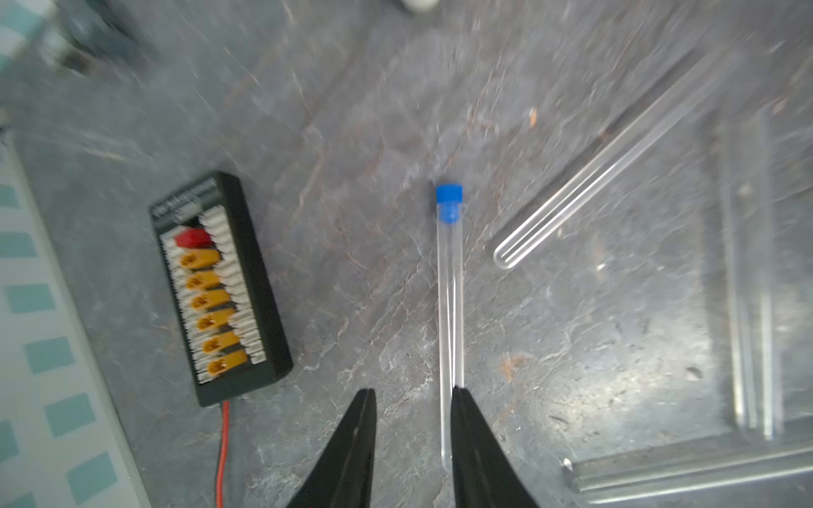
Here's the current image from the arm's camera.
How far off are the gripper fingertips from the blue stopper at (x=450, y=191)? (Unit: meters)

My estimate: 0.110m.

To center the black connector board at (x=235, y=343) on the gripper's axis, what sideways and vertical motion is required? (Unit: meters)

It's 0.118m left and 0.053m down in the gripper's frame.

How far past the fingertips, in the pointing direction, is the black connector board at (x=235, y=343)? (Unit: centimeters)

Something like 8.1cm.

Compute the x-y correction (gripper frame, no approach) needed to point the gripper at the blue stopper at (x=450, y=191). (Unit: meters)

The in-plane displacement from the gripper axis to the blue stopper at (x=450, y=191) amounts to 0.023m right and 0.040m up.

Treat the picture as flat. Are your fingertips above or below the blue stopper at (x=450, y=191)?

In the picture, the fingertips are below the blue stopper at (x=450, y=191).

